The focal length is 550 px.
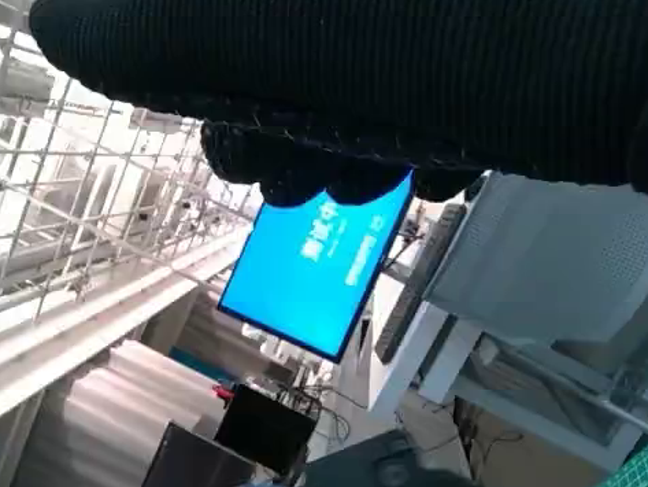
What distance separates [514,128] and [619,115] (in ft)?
0.03

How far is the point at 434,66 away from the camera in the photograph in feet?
0.20

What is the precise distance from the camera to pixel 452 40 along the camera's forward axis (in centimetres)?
6.1

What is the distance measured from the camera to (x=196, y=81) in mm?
72

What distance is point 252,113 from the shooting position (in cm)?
7.3

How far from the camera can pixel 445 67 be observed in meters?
0.06

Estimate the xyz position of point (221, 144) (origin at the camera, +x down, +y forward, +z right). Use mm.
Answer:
(-18, 102, -19)

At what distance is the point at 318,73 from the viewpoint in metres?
0.07

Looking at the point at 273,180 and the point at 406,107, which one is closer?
the point at 406,107

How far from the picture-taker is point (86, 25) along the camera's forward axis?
0.08 metres

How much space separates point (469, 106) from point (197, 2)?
36mm

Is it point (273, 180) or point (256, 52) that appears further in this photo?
point (273, 180)

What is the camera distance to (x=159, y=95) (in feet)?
0.25

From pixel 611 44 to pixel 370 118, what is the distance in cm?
2.6

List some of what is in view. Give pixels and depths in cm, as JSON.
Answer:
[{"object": "glove", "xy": [403, 54], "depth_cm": 6.3}]

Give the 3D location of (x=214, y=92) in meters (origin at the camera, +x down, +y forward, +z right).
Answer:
(-0.020, 0.073, -0.015)

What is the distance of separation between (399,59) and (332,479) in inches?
4.21
